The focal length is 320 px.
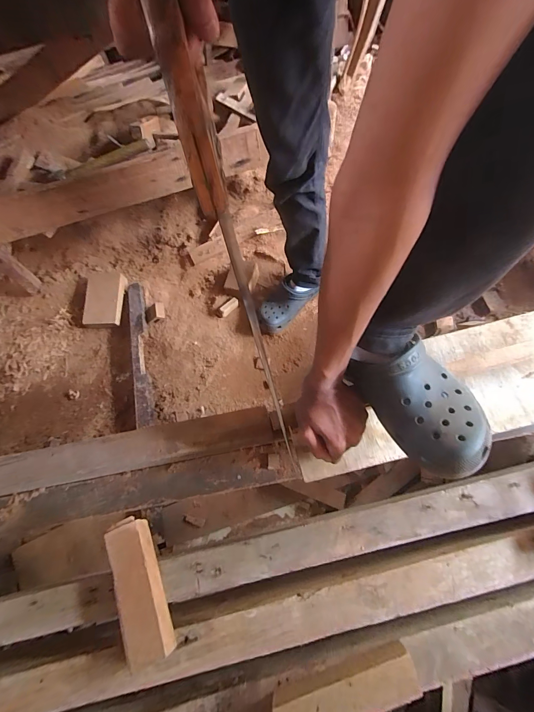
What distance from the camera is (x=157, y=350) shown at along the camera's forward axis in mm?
1069

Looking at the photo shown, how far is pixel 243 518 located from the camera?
84.4 centimetres

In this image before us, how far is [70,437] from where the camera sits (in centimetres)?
94.5

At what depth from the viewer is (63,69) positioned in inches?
41.01

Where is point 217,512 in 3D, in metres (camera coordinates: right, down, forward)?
(-0.128, 0.407, 0.843)

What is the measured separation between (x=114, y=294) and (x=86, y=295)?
103 mm

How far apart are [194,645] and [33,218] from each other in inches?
42.08

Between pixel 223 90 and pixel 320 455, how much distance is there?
117.8cm

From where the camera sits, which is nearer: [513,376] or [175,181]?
[513,376]

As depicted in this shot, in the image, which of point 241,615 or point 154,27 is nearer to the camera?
point 154,27

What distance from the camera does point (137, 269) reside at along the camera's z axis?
3.900ft

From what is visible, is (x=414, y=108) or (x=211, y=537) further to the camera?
(x=211, y=537)

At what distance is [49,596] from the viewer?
455mm

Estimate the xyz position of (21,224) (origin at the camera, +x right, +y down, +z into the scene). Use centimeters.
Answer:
(-68.8, -36.8, 90.7)

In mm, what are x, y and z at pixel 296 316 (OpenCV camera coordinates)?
(95, -129, 1057)

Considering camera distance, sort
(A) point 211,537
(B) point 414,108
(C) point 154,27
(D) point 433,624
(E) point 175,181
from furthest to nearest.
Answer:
1. (E) point 175,181
2. (A) point 211,537
3. (D) point 433,624
4. (C) point 154,27
5. (B) point 414,108

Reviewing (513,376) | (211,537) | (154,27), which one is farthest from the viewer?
(211,537)

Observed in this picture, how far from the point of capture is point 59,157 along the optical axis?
3.444ft

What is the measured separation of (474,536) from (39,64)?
1.672 metres

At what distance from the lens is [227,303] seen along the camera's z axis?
1.062m

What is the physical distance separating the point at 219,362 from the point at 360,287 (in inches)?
31.45

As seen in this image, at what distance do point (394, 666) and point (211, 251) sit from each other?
3.701 feet

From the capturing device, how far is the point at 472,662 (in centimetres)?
39.2
